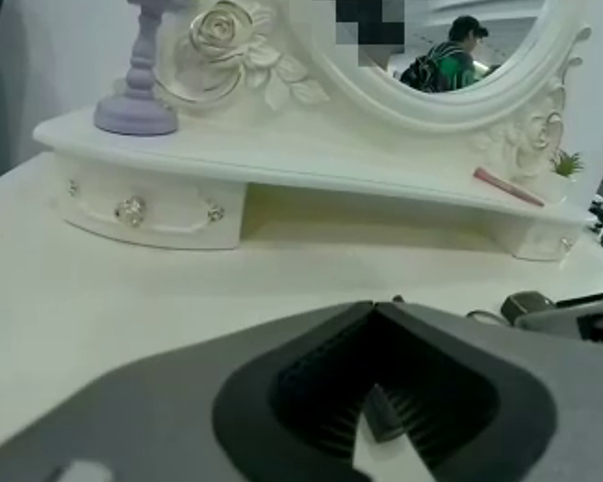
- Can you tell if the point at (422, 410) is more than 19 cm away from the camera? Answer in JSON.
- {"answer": false}
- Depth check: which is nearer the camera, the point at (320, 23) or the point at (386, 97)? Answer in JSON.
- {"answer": "point at (320, 23)"}
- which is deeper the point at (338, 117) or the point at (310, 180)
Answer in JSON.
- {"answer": "point at (338, 117)"}
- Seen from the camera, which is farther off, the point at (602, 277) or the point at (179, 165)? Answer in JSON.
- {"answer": "point at (602, 277)"}
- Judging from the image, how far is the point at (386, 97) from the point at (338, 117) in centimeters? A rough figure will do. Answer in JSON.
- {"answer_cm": 6}
